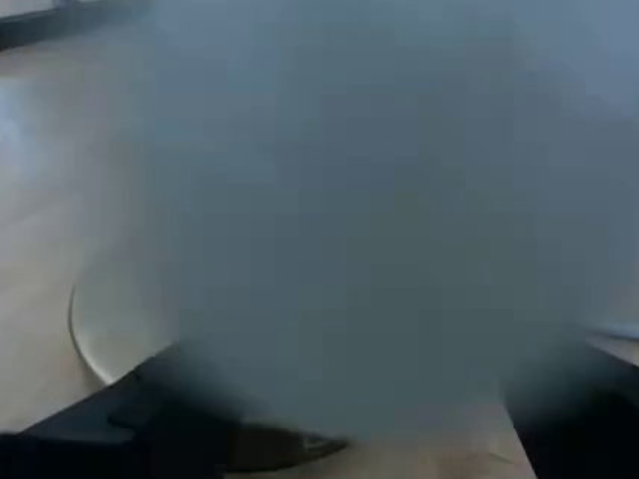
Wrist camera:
gripper-frame in-plane TCP move to the socket plate @ x=106, y=340 (inches): 2.7 left; 0.5 down
jaw tips to the socket plate @ x=106, y=340 forward along the tool axis (inches): 0.6
